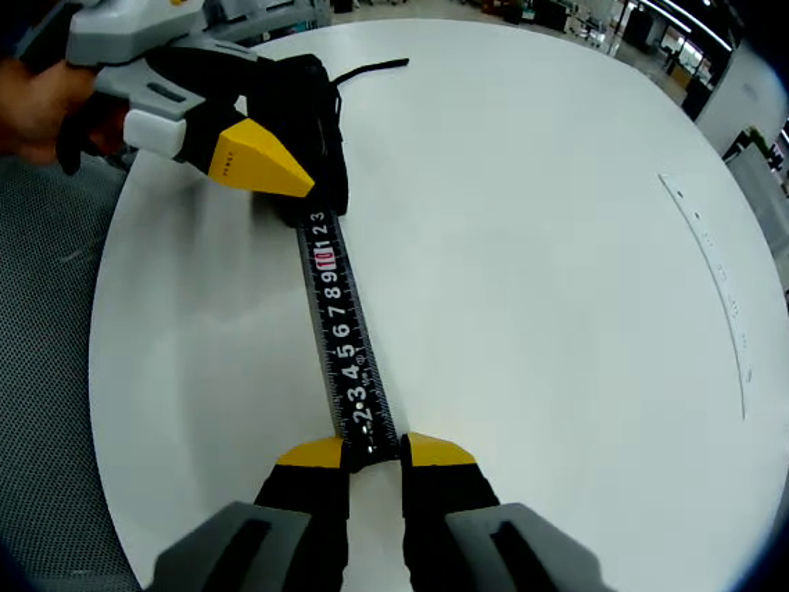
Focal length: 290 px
What's the actual width across the tape measure at column 361, row 409 in inches?
Answer: 0.9 inches
How far away does the tape measure at column 361, row 409 sit from the point where this was shot in inches?
Answer: 4.5 inches
